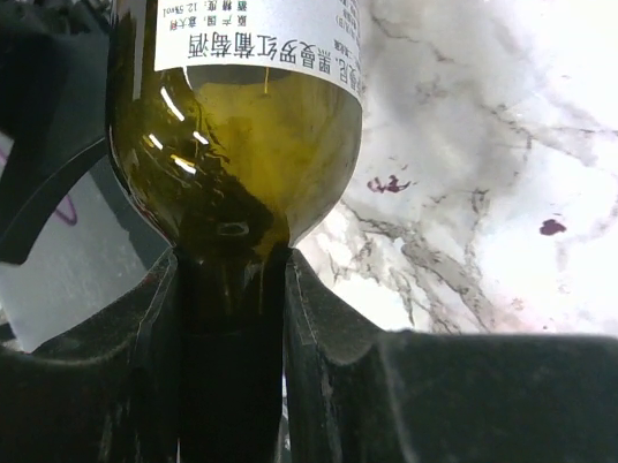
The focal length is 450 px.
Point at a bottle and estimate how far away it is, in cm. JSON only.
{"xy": [235, 114], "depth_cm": 10.2}
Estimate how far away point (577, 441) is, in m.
0.03
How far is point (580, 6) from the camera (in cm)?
18.8
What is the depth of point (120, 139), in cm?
11.3
